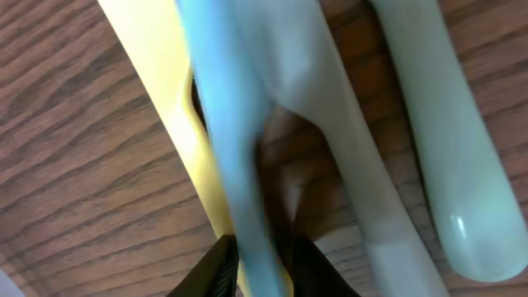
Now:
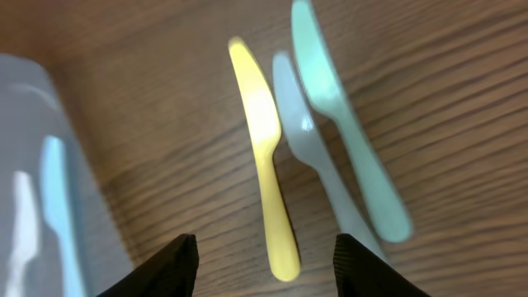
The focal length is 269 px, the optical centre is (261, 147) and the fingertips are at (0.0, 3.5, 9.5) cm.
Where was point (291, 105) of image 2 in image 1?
out of view
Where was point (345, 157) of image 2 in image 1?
[395, 100]
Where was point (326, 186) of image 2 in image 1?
[343, 169]
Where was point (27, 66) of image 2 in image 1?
out of view
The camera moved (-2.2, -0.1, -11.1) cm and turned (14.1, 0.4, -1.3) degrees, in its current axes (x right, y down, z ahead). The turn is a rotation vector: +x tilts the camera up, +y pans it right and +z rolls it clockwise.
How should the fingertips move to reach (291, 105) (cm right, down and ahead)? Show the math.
In image 1: out of view, so can't triangulate
Depth ~ 18.3 cm
Right of the camera = (x - centre x) * depth / focal length = (291 - 261) * 18.3 / 269 = 2.0 cm
Down from the camera = (y - centre y) * depth / focal length = (105 - 147) * 18.3 / 269 = -2.9 cm
Offset = (right, down, depth) - fingertips = (2.0, -2.9, 18.3) - (0.0, 3.5, 9.5) = (2.0, -6.4, 8.8) cm
Is that point where the fingertips would close? no
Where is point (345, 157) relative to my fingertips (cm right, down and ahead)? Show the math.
In image 1: (395, 100)
Lens distortion: small
With the camera's turn undone = (395, 100) rotated by (-14.1, -0.4, 1.3) degrees = (391, 170)
Shift in x = 391 - 345 = 46 px
Pixels from centre = 391 - 261 = 130 px
Depth = (focal length * move right - pixels from centre * move ahead) / shift = (269 * (-2.2) - 130 * (-11.1)) / 46 = (-591.8 - (-1443)) / 46 = 851.2 / 46 = 18.5 cm
Right of the camera = (x - centre x) * depth / focal length = (345 - 261) * 18.5 / 269 = 5.8 cm
Down from the camera = (y - centre y) * depth / focal length = (157 - 147) * 18.5 / 269 = 0.7 cm
Offset = (right, down, depth) - fingertips = (5.8, 0.7, 18.5) - (0.0, 3.5, 9.5) = (5.8, -2.8, 9.0) cm
Is that point where the fingertips would close? no
